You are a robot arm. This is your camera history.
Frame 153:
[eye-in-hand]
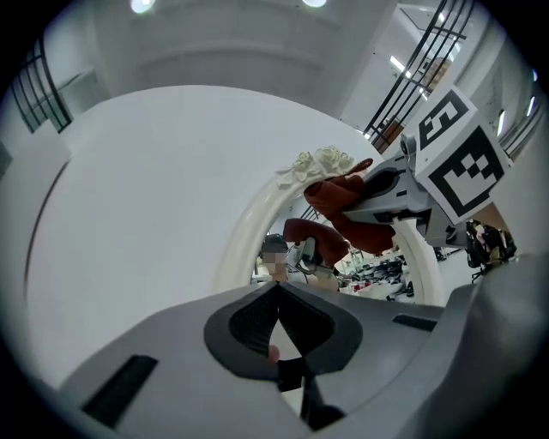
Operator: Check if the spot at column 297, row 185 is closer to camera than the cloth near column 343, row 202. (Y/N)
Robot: N
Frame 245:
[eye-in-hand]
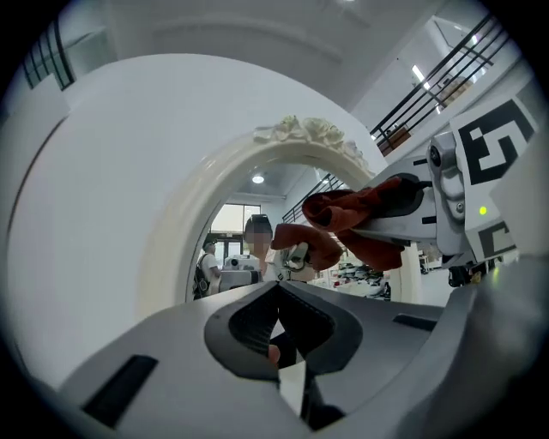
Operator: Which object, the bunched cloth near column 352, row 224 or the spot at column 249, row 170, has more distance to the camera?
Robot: the spot at column 249, row 170
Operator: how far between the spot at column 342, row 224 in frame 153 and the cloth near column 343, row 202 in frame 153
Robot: 39 millimeters
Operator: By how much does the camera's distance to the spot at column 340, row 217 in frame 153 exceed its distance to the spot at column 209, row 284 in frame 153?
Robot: 42 millimeters
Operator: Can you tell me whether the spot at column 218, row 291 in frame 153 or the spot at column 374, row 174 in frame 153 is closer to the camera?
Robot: the spot at column 218, row 291 in frame 153
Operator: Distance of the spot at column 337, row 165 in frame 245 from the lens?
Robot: 279 millimeters
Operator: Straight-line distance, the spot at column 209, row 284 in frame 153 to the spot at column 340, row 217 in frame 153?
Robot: 188 millimeters
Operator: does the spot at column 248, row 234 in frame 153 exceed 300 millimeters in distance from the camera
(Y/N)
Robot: N
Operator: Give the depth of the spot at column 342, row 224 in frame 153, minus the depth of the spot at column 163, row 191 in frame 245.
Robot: 53 millimeters
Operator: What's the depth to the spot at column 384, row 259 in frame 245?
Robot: 116 millimeters
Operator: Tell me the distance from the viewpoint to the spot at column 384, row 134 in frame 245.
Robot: 1921 millimeters
